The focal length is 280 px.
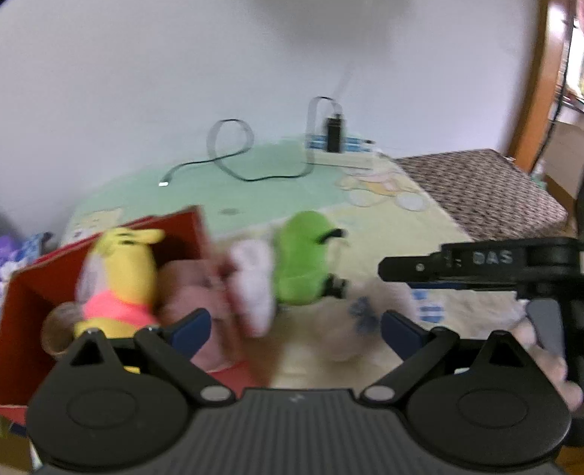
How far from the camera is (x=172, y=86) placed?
19.67 inches

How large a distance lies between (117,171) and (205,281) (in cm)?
51.1

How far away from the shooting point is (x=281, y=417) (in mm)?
51

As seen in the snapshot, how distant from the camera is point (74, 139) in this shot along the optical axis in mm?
469

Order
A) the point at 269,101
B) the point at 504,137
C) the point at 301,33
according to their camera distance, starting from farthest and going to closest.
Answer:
the point at 504,137, the point at 269,101, the point at 301,33

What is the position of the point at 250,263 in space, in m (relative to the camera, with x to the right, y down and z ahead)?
(-0.044, 0.027, 0.296)

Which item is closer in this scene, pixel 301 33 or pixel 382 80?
pixel 301 33

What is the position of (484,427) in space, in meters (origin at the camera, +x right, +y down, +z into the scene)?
(0.042, 0.041, 0.038)

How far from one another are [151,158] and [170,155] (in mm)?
47

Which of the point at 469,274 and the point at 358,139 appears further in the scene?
the point at 358,139

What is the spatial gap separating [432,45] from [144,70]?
0.761 metres

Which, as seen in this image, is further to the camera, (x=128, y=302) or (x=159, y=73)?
(x=159, y=73)

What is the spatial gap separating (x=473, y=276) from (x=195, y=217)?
26.4cm

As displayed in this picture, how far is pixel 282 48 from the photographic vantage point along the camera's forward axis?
521 millimetres

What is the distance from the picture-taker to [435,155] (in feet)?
2.896

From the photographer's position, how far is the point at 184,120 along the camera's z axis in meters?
0.561

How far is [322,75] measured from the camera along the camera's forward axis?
595mm

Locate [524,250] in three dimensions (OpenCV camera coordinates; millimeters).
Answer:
(104, 5, 93)

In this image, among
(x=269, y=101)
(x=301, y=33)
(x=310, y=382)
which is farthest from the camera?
(x=269, y=101)

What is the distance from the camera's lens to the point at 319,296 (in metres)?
0.325

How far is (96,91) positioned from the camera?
1.406ft

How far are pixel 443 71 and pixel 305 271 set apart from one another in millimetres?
803

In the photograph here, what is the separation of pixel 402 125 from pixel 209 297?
78.6 centimetres
